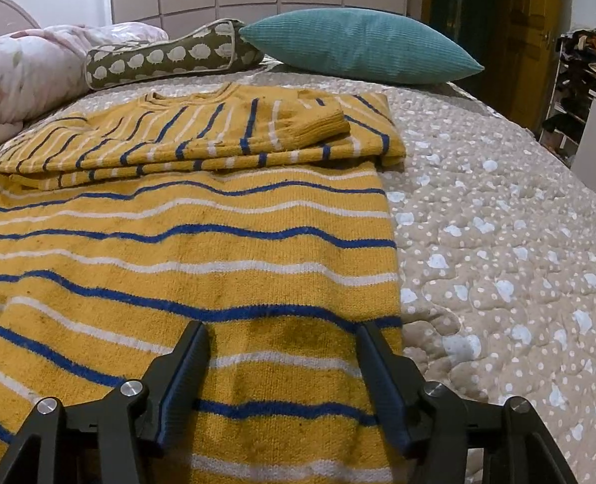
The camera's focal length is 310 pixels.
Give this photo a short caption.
Gripper over a striped yellow sweater
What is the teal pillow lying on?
The bed
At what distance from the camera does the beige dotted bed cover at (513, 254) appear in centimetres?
Somewhere near 16 cm.
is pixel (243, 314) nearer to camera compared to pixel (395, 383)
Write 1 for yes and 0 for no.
0
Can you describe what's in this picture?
A mustard yellow sweater with blue and white stripes is partly folded on a bed with a spotted beige cover, with pillows behind it and two dark gripper fingers in front.
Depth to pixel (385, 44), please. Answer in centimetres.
It's about 43 cm away.
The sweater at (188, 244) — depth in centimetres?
Close to 14 cm.
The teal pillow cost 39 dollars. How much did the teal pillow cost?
The teal pillow cost 39 dollars.
